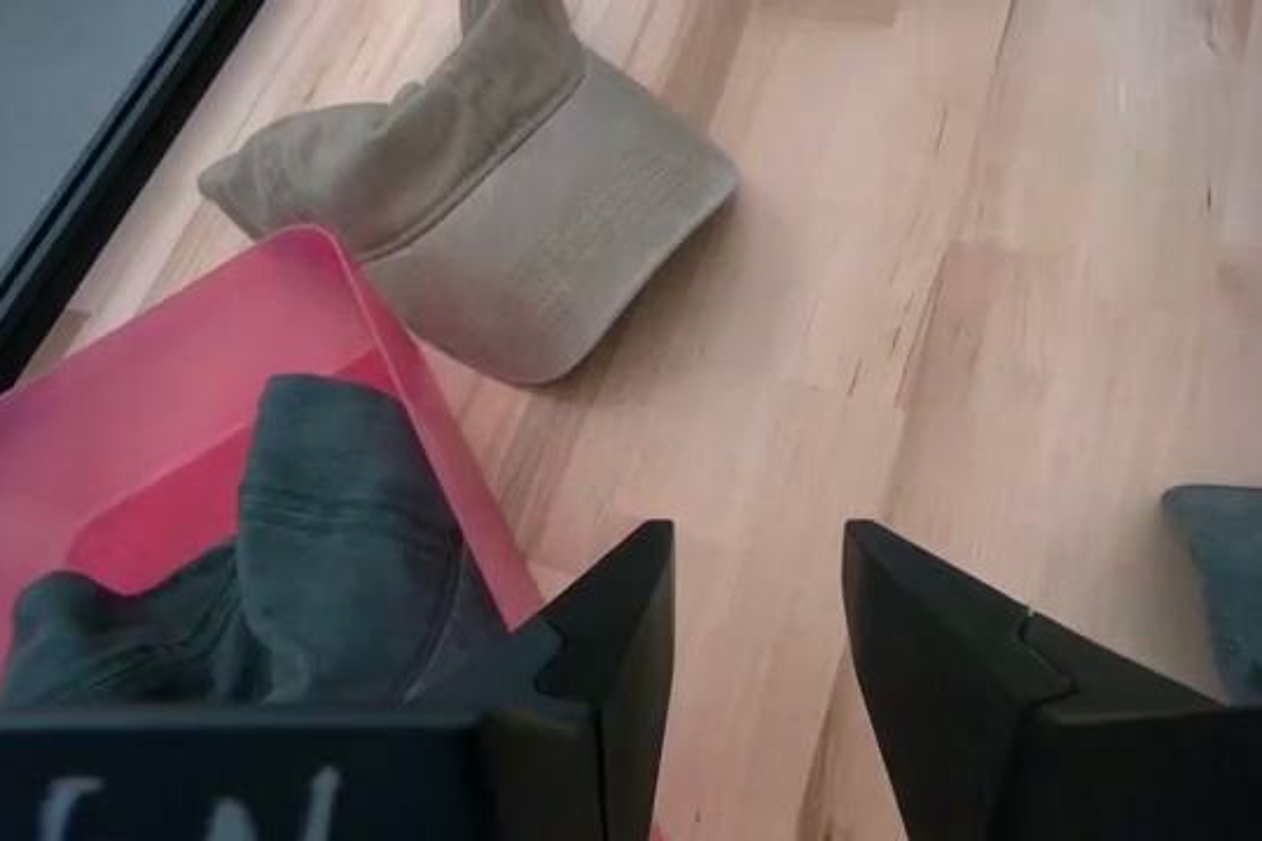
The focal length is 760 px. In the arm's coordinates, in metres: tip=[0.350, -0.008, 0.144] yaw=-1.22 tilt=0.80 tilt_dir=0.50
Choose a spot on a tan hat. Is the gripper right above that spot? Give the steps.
Tan hat: pixel (512, 199)
Where the gripper would land: (796, 688)
Offset right in the picture: about -0.092 m
Offset up in the picture: about 0.166 m
Picture right, in the arm's axes = (cos(yaw), sin(yaw)) = (cos(-1.22), sin(-1.22)) = (0.344, -0.939)
Picture up, in the arm's axes = (-sin(yaw), cos(yaw)) = (0.939, 0.344)
Move = offset right * picture right + offset up * picture up = -0.092 * (0.344, -0.939) + 0.166 * (0.939, 0.344) = (0.124, 0.143) m
New position = tip + move = (0.350, -0.008) + (0.124, 0.143) = (0.474, 0.135) m
Length of the move = sqrt(0.124^2 + 0.143^2) = 0.189 m
Lined up (within 0.02 m)? 0.189 >= 0.02, so no
